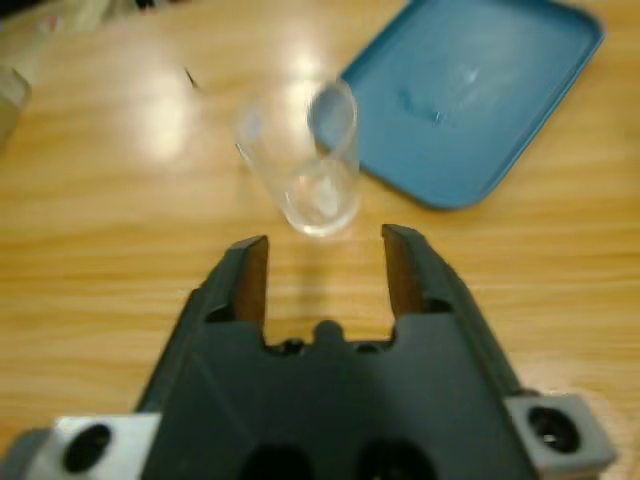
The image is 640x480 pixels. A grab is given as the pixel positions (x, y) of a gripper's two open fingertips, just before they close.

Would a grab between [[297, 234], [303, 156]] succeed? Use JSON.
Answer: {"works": true}

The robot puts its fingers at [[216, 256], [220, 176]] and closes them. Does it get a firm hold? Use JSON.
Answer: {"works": false, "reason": "misses"}

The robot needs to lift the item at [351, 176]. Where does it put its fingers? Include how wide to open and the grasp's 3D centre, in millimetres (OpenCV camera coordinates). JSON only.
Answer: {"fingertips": [[311, 231], [313, 154]], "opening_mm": 67, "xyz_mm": [-11, -52, 229]}

